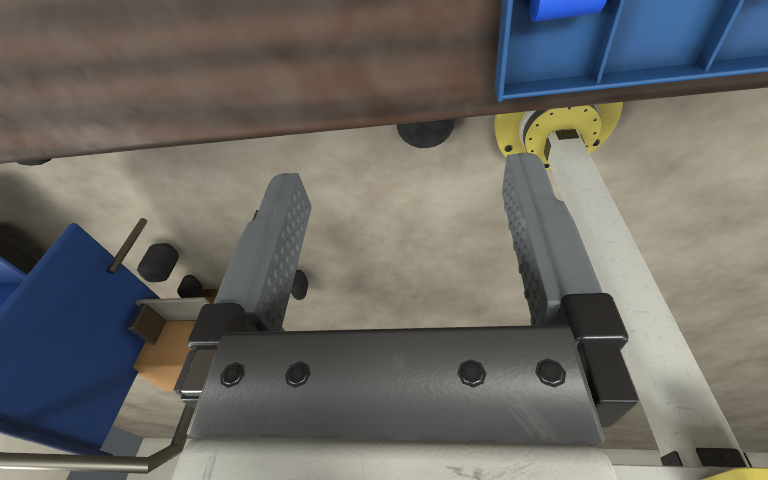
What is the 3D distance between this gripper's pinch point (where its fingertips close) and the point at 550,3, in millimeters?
191

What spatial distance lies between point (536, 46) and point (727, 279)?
214.6 centimetres

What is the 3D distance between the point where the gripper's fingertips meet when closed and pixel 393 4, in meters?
0.20

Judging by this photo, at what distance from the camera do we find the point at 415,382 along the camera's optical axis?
0.06 m

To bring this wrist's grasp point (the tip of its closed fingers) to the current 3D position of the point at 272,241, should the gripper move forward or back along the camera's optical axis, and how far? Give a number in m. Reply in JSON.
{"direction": "back", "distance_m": 0.022}

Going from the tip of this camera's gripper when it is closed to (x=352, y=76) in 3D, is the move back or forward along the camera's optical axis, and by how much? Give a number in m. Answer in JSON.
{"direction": "forward", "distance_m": 0.176}

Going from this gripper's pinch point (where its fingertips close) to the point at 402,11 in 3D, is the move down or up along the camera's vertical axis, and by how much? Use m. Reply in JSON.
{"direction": "up", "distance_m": 0.145}

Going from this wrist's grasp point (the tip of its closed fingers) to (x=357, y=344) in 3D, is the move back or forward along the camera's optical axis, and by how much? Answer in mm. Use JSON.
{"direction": "back", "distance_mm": 58}

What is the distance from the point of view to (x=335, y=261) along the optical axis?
1803 millimetres

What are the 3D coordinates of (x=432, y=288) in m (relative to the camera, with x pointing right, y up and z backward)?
(0.255, -0.255, -1.940)

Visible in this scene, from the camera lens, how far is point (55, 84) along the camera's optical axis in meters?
0.32

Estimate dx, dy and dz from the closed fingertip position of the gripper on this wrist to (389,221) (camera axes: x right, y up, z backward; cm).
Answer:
(1.7, 5.9, -143.9)

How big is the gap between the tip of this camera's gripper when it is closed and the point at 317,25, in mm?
211

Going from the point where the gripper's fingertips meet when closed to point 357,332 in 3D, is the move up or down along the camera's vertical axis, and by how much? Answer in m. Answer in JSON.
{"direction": "down", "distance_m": 0.038}

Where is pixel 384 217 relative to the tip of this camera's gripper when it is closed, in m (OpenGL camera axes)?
(-0.004, 0.075, -1.422)

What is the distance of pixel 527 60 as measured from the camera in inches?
11.17

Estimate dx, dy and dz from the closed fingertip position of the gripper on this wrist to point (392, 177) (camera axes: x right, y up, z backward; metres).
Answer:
(0.026, 0.215, -1.256)

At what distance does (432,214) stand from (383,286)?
0.59 m

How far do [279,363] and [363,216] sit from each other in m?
1.49

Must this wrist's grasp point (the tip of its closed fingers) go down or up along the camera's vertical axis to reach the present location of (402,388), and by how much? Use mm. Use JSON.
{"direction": "down", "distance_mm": 46}
